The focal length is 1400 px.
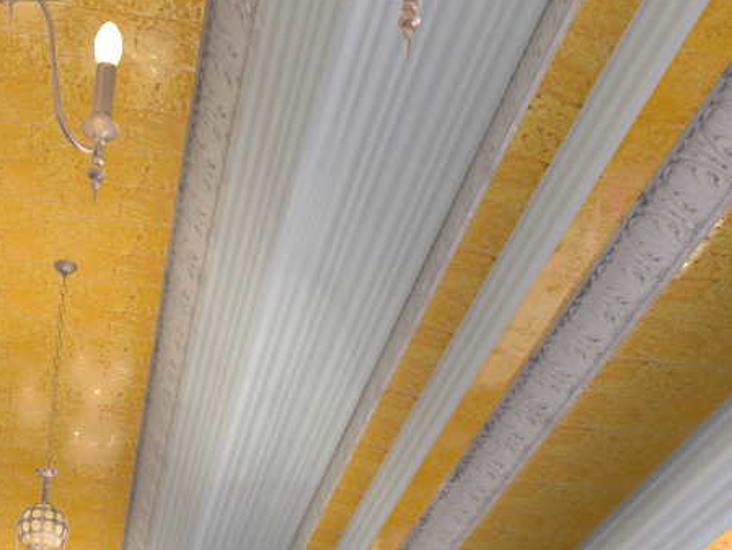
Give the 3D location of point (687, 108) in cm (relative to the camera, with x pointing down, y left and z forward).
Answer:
(-35, -73, 369)

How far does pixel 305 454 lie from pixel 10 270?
1.48 metres

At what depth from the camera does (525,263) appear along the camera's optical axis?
14.2 ft

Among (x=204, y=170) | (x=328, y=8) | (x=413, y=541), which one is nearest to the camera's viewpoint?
(x=328, y=8)

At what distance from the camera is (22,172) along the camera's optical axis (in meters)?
5.61

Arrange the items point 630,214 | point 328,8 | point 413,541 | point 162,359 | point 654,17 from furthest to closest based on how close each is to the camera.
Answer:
point 162,359
point 413,541
point 328,8
point 630,214
point 654,17

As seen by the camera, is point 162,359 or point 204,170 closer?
point 204,170

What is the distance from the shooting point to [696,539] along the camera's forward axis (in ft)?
13.9

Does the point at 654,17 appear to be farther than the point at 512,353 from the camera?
No

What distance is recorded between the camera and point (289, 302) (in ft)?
17.8

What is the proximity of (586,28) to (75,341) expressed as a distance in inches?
137

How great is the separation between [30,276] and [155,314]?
23.0 inches

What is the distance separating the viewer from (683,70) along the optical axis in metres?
3.58

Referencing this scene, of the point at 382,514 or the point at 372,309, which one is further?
the point at 382,514

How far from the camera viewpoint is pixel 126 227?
19.4 feet

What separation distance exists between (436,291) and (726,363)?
0.91 metres

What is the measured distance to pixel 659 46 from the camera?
359 cm

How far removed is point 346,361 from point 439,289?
951mm

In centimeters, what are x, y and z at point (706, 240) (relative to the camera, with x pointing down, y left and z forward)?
(-6, -86, 394)

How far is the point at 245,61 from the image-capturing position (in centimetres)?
484

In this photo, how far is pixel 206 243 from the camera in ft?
18.6

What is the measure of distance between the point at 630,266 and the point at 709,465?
59 centimetres

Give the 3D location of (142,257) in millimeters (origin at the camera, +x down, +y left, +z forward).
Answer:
(-81, 919, 6078)
